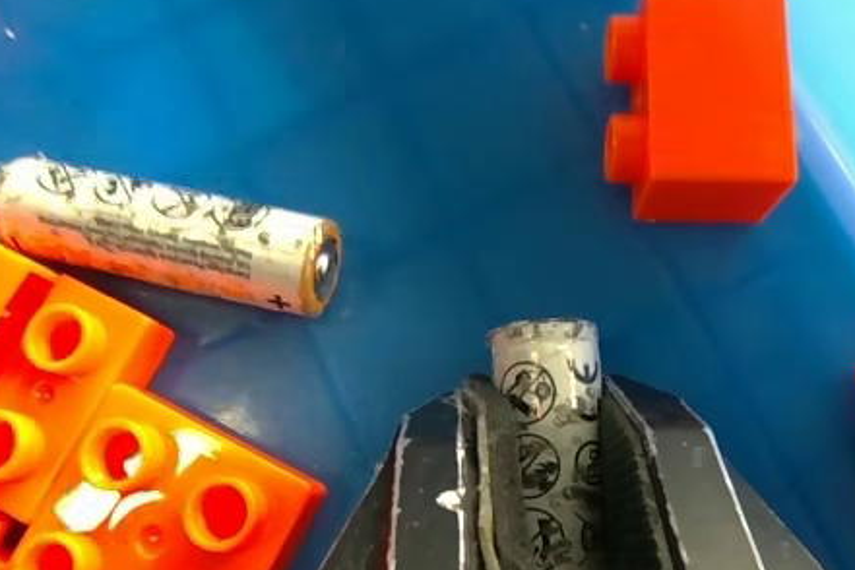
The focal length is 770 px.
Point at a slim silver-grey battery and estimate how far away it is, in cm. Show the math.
Location: (152, 231)
Edge pixels: (153, 282), (173, 187)
Size in pixels = √((173 - 153)² + (282 - 187)²) = 97 px
Physical size ≈ 1.3 cm
Distance = focal length × physical size / size in pixels = 770 × 1.3 / 97 = 10.3 cm
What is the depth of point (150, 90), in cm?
12.4
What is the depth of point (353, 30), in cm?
12.4
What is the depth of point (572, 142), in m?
0.12
